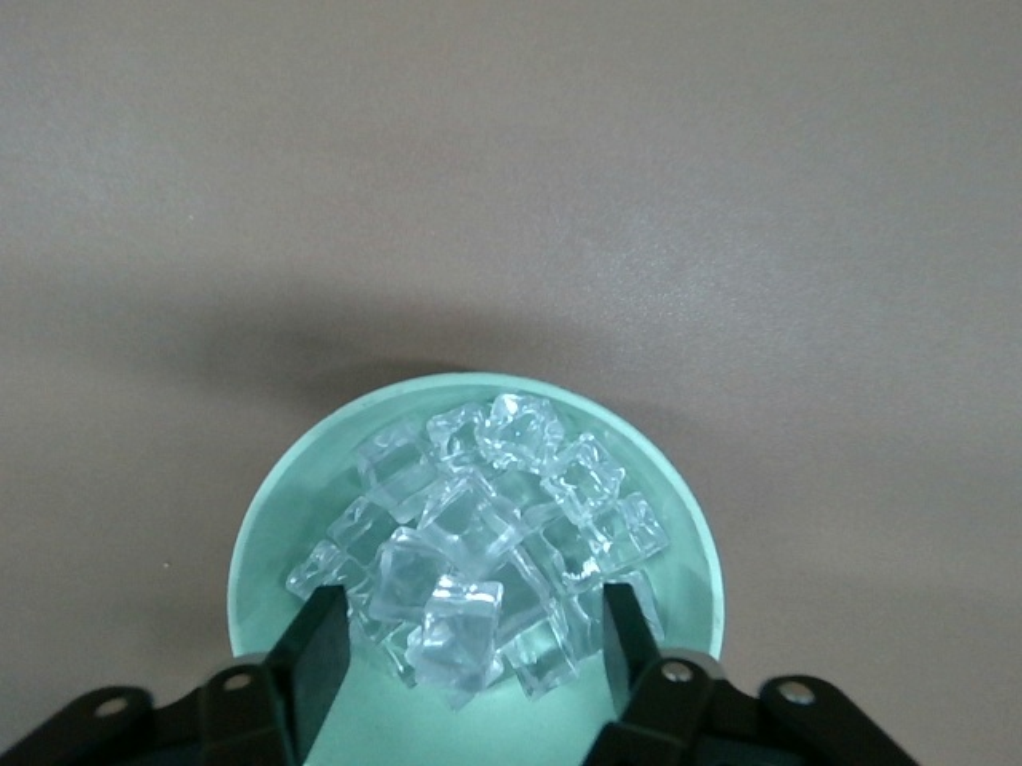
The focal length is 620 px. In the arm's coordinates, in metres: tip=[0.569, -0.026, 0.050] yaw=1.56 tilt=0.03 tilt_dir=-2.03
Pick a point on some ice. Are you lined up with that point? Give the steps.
Ice: at (454, 631)
Going straight down, the gripper lands at: (481, 568)
Gap right in the picture ≈ -0.009 m
Gap up in the picture ≈ -0.019 m
Picture right, in the arm's axes = (cos(yaw), sin(yaw)) = (cos(1.56), sin(1.56)) = (0.011, 1.000)
Picture up, in the arm's axes = (-sin(yaw), cos(yaw)) = (-1.000, 0.011)
Move = gap right × picture right + gap up × picture up = -0.009 × (0.011, 1.000) + (-0.019) × (-1.000, 0.011) = (0.019, -0.009) m
Goal = tip + move = (0.569, -0.026) + (0.019, -0.009) = (0.588, -0.035) m
Distance to move = √(0.019² + (-0.009)²) = 0.021 m
Lined up (within 0.02 m)? 0.021 ≥ 0.02, so no
